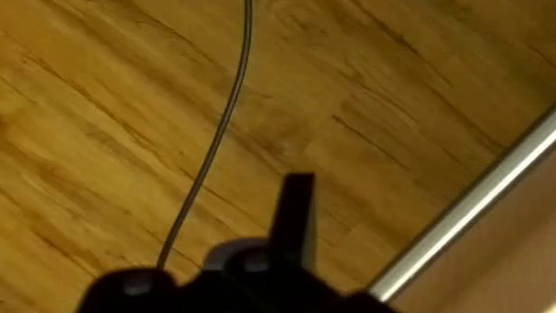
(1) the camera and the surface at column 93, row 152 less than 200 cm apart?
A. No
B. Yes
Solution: B.
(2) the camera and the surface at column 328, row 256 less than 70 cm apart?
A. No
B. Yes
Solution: A.
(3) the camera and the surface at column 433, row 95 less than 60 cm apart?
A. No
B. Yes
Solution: A.
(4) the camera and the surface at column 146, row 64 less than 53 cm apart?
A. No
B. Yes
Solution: A.
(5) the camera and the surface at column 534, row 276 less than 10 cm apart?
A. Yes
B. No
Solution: B.
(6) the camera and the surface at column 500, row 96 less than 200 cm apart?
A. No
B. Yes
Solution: B.
